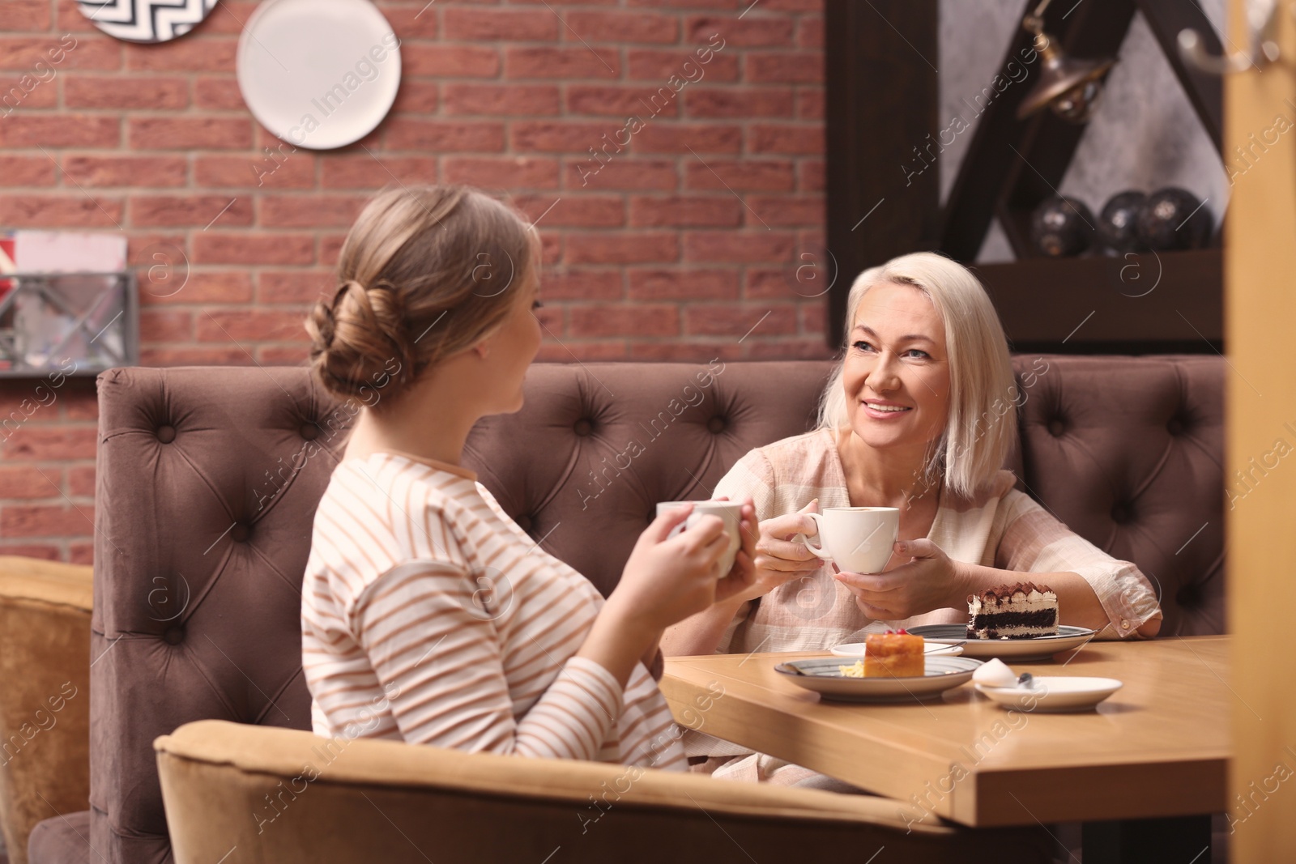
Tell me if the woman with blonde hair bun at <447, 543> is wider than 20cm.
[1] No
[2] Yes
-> [2]
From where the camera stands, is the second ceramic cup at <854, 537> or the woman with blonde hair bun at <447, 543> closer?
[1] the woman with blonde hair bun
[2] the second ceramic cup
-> [1]
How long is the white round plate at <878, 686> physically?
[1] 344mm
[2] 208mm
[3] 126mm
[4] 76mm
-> [2]
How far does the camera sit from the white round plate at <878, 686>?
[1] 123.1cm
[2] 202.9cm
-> [2]
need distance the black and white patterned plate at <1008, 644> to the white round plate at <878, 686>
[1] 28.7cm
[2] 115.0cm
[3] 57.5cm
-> [1]
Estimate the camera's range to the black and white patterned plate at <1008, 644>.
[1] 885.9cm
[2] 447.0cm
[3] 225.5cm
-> [3]
